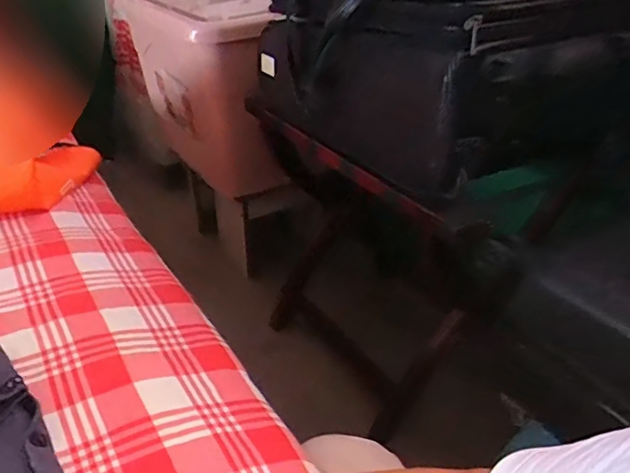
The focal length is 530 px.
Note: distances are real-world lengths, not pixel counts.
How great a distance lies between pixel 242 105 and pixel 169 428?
0.837m

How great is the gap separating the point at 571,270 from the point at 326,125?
0.409 m

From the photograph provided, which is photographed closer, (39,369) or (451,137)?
(39,369)

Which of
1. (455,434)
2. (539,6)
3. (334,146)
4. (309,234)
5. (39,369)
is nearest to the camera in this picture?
(39,369)

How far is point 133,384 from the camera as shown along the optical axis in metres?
0.575

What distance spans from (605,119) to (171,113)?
1.027 m

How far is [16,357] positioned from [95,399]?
0.135 metres

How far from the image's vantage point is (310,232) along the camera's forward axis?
4.720 feet

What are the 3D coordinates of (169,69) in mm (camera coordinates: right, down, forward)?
(-370, -414, 1350)

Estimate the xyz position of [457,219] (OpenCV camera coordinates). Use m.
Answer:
(0.178, -0.018, 0.718)

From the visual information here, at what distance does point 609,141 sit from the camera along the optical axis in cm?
85.0

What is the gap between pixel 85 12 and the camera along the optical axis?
2.565 m

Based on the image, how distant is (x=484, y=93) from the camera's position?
0.692m

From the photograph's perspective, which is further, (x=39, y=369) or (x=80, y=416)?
(x=39, y=369)

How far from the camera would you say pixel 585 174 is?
0.859 meters

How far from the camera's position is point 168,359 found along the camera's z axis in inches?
25.29

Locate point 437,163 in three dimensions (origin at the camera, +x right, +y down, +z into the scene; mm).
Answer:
(159, -95, 760)

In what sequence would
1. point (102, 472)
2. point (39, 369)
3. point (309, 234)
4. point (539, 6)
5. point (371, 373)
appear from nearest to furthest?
point (102, 472), point (39, 369), point (539, 6), point (371, 373), point (309, 234)

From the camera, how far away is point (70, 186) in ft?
3.194

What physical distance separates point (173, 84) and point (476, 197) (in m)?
0.881

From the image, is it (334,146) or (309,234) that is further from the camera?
(309,234)

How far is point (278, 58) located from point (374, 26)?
268 mm

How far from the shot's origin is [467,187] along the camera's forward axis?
803 mm
